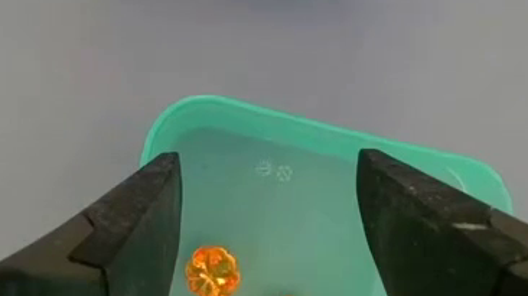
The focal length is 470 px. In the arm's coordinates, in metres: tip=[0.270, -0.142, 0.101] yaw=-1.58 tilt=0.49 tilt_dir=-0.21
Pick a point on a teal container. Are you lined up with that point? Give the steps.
Teal container: pixel (269, 160)
Spot straight below the gripper: (222, 171)
Error right in the image ≈ 0.021 m
Error up in the image ≈ 0.005 m
Image right, in the arm's axes = (cos(yaw), sin(yaw)) = (cos(-1.58), sin(-1.58)) = (-0.009, -1.000)
Image up, in the arm's axes = (-sin(yaw), cos(yaw)) = (1.000, -0.009)
Move = error right × image right + error up × image up = 0.021 × (-0.009, -1.000) + 0.005 × (1.000, -0.009) = (0.005, -0.021) m
Target = tip + move = (0.270, -0.142) + (0.005, -0.021) = (0.275, -0.163) m
Length of the move = √(0.005² + (-0.021)²) = 0.022 m
Lined up (within 0.02 m)? 0.022 ≥ 0.02, so no
